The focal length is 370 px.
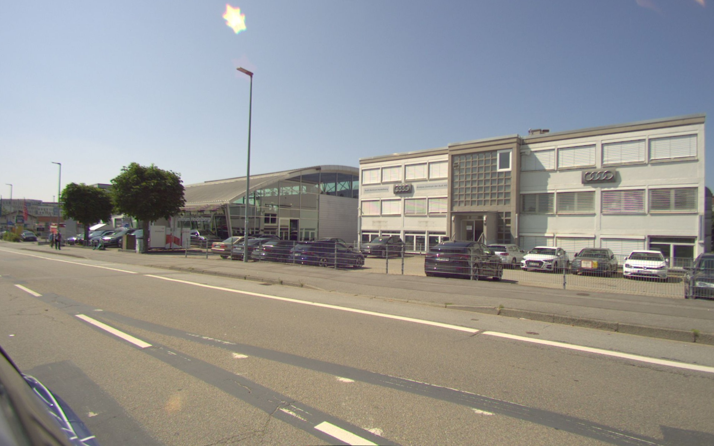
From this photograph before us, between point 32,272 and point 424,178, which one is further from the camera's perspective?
point 424,178

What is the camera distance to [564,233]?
25.5 m

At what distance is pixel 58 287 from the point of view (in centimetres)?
1031

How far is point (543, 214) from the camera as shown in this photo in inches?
1041

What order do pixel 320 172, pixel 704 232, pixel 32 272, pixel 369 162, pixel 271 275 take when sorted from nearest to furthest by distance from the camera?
pixel 271 275 → pixel 32 272 → pixel 704 232 → pixel 369 162 → pixel 320 172

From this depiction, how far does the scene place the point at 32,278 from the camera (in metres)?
12.6

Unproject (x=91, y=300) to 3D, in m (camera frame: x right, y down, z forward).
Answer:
(-5.90, 1.73, 8.43)

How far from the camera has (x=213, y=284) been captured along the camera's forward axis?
1207 centimetres

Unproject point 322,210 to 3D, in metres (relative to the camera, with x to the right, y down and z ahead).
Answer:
(-3.45, -1.38, 44.92)

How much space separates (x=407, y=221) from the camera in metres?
33.5

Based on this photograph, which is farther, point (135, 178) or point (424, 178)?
point (424, 178)

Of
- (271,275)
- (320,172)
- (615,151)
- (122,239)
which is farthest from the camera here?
(320,172)

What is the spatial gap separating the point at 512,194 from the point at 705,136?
1063 centimetres

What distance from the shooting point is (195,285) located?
11.6 m

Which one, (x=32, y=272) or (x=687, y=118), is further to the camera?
(x=687, y=118)

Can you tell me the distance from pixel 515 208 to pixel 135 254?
27.9 meters

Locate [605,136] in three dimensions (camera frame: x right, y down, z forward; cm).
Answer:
(1655, -541, 2419)

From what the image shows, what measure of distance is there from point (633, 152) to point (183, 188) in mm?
31745

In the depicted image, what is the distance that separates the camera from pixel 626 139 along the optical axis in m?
23.5

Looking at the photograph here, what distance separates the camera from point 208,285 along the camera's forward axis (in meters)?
12.0

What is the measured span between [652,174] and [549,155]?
5904 mm

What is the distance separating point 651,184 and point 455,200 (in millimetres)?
12460

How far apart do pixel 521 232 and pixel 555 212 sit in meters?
2.64
